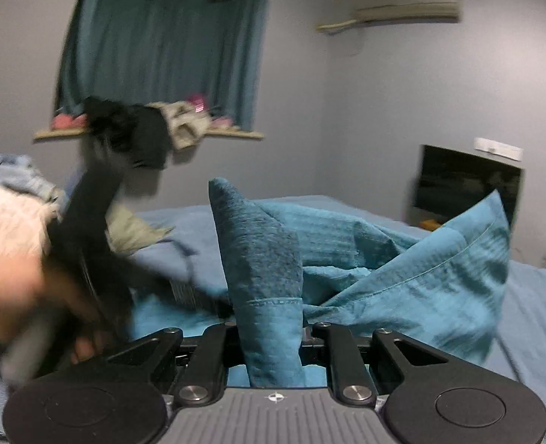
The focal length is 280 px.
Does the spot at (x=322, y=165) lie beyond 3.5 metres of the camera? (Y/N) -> N.
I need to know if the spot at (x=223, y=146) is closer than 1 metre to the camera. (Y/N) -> N.
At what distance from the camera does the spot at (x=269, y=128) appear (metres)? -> About 2.33 metres.
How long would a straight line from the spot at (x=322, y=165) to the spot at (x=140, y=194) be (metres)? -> About 1.69 metres.
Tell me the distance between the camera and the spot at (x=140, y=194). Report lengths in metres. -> About 1.83 metres.
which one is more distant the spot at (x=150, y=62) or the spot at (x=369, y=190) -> The spot at (x=369, y=190).
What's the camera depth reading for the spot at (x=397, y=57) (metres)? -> About 1.88 metres.
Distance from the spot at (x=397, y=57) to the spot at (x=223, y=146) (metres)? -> About 1.66 metres.
